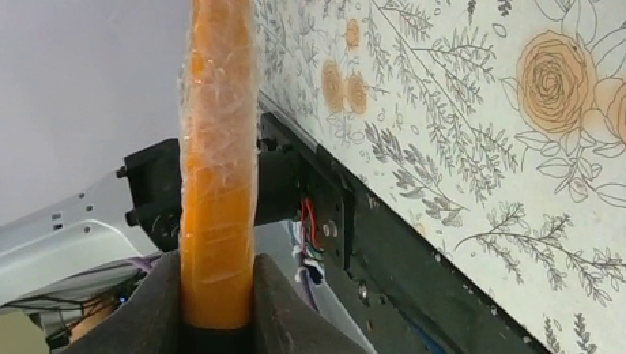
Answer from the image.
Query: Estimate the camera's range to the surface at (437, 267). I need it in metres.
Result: 0.349 metres.
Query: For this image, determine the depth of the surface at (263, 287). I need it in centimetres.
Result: 11.8 centimetres, roughly.
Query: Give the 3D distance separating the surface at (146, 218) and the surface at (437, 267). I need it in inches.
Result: Roughly 8.8 inches.
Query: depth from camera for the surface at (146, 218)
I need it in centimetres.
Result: Somewhere near 44.7 centimetres.
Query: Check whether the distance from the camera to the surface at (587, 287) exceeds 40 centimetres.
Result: no
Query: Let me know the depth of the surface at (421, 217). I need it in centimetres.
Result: Estimated at 35.7 centimetres.
